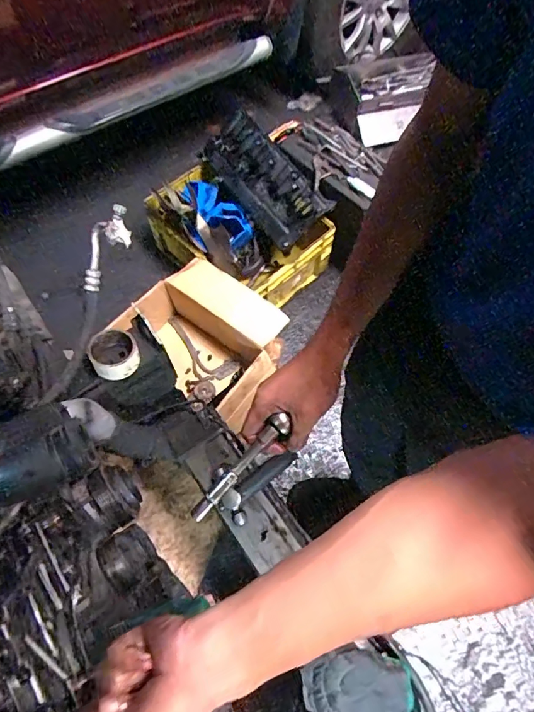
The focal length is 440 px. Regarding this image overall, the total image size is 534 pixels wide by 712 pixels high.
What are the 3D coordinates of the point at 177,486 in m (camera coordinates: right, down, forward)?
(-0.258, 0.377, 1.272)

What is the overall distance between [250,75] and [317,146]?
719 millimetres

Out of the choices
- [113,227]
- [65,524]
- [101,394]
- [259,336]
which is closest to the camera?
[65,524]

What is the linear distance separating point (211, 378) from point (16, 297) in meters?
0.645

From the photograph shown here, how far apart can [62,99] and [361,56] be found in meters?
1.530

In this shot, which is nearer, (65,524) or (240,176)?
(65,524)

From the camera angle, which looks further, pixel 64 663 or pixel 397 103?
pixel 397 103

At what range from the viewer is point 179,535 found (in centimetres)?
119.9

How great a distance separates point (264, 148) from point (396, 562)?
4.887 ft

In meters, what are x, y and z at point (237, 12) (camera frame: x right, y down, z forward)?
(-0.110, -1.265, 1.619)

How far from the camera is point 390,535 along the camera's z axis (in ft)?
0.968

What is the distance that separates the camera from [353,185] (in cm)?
142.9

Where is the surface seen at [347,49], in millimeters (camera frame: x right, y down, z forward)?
(395, -1496, 2142)

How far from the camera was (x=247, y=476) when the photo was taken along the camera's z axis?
84.4 cm

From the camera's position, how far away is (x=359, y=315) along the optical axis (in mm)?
462

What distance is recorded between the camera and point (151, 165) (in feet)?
6.454

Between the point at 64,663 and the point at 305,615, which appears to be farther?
the point at 64,663

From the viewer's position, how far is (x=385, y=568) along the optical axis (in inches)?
11.46

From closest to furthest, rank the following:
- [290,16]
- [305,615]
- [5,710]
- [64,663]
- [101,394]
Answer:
[305,615] < [5,710] < [64,663] < [101,394] < [290,16]

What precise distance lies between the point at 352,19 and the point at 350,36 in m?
0.065

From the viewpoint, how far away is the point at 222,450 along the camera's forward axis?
882 mm

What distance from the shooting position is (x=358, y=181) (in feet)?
4.685

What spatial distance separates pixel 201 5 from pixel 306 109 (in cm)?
92.5
